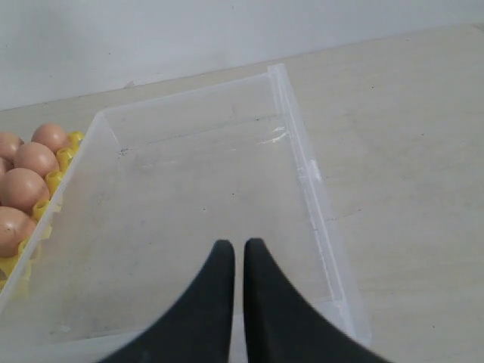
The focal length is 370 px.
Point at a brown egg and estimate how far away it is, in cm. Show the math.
Pixel: (23, 187)
Edge pixels: (18, 208), (31, 170)
Apparent size = √((31 - 18)² + (208 - 170)²) = 40 px
Physical size ≈ 3.8 cm
Distance from the camera = focal length · physical size / apparent size = 370 · 3.8 / 40 = 35.1 cm
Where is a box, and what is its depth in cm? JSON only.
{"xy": [172, 174], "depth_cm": 44.5}
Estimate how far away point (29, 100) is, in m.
0.71
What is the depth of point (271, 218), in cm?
35.8
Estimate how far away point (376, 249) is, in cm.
30.9
